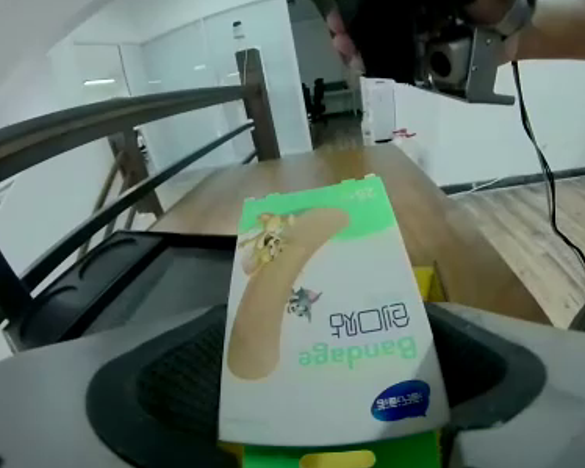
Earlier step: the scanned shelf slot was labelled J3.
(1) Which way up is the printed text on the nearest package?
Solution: The text is upside down in this view.
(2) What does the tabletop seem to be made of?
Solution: Wood or wood-look board
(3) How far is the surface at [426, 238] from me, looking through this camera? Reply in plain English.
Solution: Close to 29.2 centimetres.
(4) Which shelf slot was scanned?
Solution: Slot J3
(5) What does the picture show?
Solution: A white and green bandage box with cartoon characters is held between dark gripper pads above a brown table, with a black tray and railing to the left.
